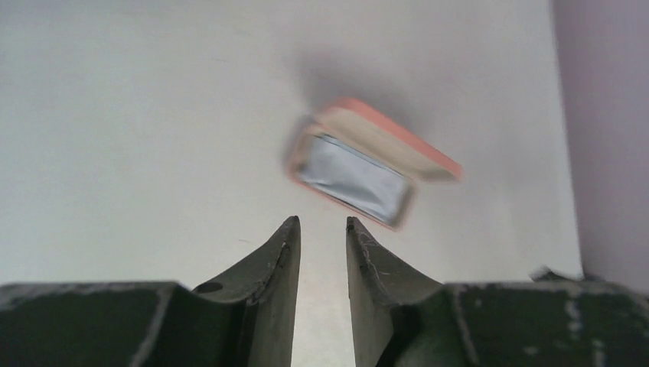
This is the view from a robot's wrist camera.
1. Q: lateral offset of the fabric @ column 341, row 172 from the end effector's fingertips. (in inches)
0.8 in right
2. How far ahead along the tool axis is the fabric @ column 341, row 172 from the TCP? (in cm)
Approximately 17.0 cm
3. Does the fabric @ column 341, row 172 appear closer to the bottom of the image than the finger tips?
No
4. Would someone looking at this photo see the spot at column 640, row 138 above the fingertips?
Yes
